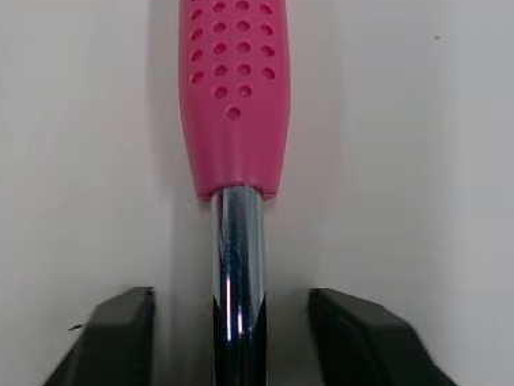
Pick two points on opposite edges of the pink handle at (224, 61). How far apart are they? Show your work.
Physical size: about 2.0 cm
Edges: (180, 61), (287, 61)
Size in the image = 287 - 180 = 107 px
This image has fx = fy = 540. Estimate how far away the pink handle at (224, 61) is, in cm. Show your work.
Distance = focal length * physical size / size in the image = 540 * 2.0 / 107 = 10.1 cm
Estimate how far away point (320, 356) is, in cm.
9.1
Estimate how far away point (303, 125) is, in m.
0.107
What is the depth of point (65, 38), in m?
0.115
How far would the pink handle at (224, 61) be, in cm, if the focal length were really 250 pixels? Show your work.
Distance = focal length * physical size / size in the image = 250 * 2.0 / 107 = 4.7 cm
